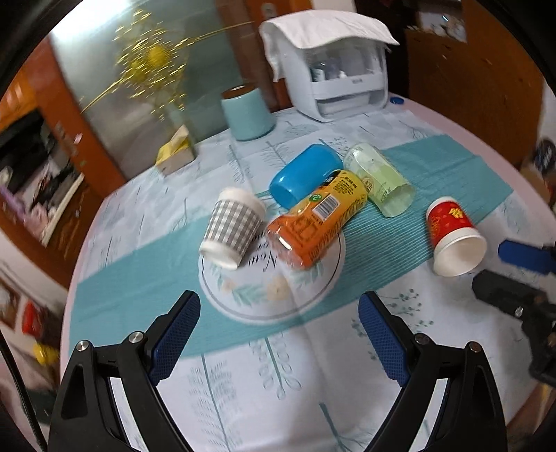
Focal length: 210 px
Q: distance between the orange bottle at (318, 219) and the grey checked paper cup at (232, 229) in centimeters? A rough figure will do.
10

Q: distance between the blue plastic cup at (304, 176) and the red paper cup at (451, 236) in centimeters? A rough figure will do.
20

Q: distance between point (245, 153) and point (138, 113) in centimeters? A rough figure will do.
42

